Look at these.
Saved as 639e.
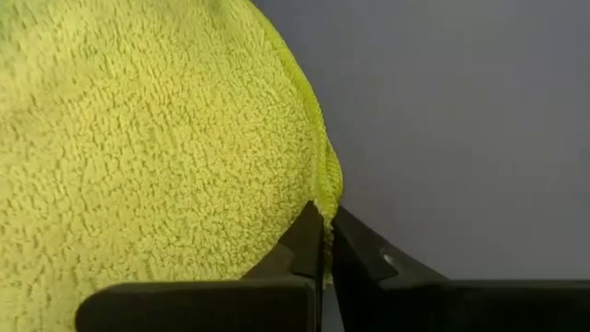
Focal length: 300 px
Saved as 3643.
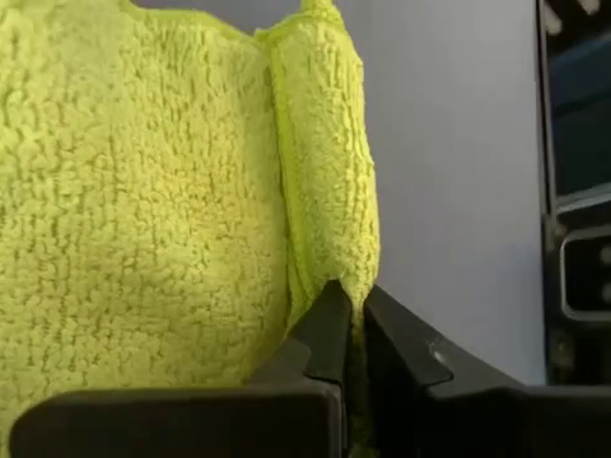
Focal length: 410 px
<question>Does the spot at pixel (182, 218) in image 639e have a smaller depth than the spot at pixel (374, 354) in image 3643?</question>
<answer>No</answer>
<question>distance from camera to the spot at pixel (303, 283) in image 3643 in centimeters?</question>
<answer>11.4cm</answer>
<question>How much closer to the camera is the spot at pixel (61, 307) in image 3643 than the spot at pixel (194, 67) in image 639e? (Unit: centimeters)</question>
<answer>2.3cm</answer>
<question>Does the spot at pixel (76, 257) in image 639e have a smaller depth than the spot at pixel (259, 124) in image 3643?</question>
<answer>Yes</answer>
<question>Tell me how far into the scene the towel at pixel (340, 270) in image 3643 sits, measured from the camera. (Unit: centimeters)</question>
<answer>10.2cm</answer>
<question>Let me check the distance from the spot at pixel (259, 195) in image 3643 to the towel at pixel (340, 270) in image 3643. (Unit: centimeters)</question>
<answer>3.6cm</answer>
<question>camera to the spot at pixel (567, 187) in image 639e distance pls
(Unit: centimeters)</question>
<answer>10.5cm</answer>
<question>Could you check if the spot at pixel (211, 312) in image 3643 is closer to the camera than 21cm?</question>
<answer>Yes</answer>
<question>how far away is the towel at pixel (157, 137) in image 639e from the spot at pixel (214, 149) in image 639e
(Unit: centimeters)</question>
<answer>2.1cm</answer>
